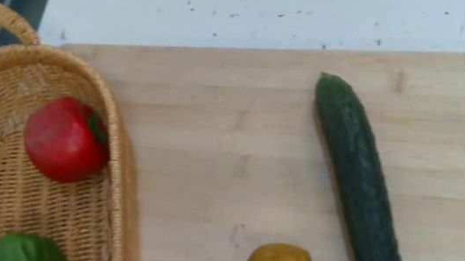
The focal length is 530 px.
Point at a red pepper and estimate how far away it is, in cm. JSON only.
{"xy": [66, 144], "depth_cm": 47.2}
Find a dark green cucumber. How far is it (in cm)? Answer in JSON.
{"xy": [347, 130], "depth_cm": 44.1}
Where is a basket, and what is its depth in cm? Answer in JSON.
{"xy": [12, 79], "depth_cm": 55.4}
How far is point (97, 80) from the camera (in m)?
0.480
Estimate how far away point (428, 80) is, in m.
0.488
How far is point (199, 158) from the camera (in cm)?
51.8
